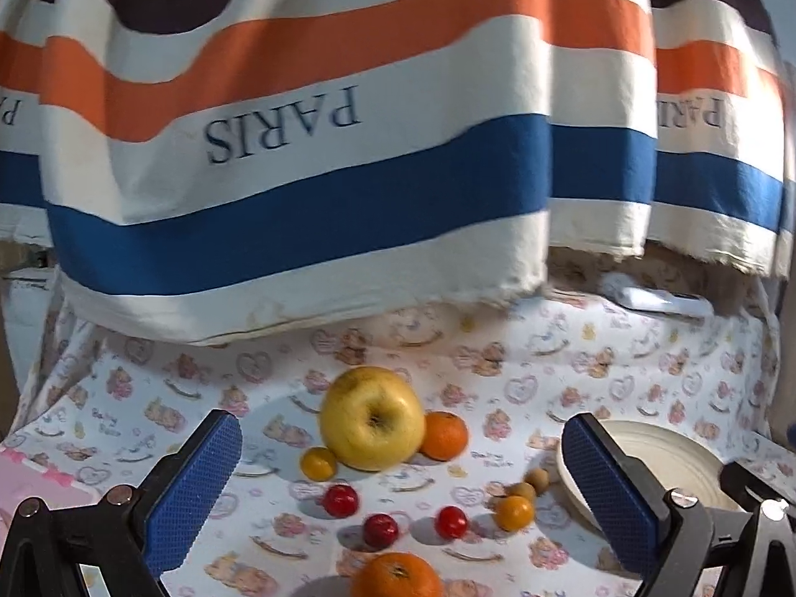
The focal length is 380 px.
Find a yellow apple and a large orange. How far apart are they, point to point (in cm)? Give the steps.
Yellow apple: pixel (371, 419), depth ≈ 28.7 cm
Large orange: pixel (399, 590), depth ≈ 15.3 cm
Gap in the image plane ≈ 5.9 cm
Depth gap = 28.7 − 15.3 = 13.4 cm
Total distance = √(gap in the image plane² + depth gap²) = √(5.9² + 13.4²) = 14.6 cm
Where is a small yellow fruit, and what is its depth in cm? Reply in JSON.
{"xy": [319, 464], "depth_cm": 27.9}
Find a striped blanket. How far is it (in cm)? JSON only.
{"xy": [257, 110], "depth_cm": 25.2}
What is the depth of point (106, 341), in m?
0.319
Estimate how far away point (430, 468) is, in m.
0.317
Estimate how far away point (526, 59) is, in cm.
20.3
